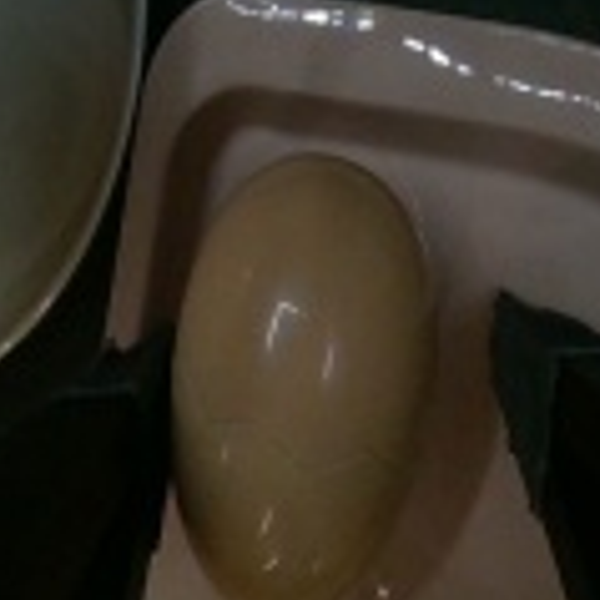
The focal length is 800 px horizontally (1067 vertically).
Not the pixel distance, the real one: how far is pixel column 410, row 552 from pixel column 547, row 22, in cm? 8.2
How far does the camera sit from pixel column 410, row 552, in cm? 16.2
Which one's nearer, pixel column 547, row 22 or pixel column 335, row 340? pixel column 335, row 340
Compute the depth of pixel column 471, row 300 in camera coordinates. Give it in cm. 15.2
